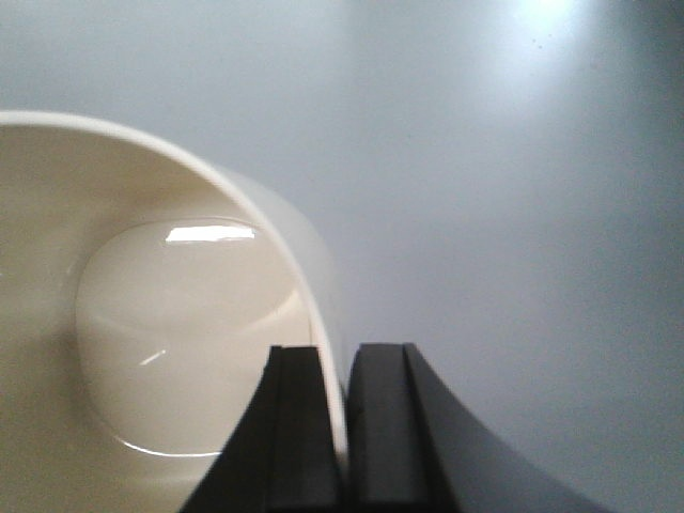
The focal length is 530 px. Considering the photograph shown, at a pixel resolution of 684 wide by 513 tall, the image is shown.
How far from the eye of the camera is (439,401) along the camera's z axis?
3.66 inches

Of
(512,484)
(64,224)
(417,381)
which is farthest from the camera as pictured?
(64,224)

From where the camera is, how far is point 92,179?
144 millimetres

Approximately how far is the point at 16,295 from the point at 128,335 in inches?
1.39

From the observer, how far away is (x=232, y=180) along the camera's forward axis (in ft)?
2.606

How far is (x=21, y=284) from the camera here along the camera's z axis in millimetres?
160

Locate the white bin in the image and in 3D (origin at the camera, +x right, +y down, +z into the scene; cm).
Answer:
(161, 322), at (-6.0, 2.8, 17.8)

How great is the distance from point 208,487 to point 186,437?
0.358 feet

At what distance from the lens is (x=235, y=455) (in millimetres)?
79

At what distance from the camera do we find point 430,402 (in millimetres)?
92

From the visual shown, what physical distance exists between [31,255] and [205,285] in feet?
0.168

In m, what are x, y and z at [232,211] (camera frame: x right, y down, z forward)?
(-0.034, -0.009, 0.168)

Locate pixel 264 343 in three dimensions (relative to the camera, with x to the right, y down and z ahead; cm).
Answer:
(-2.5, 3.4, 17.4)

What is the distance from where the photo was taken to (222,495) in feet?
0.231

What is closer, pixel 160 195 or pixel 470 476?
pixel 470 476

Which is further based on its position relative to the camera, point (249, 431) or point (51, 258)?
point (51, 258)

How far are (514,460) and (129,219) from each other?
0.136 metres

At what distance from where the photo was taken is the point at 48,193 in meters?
0.144
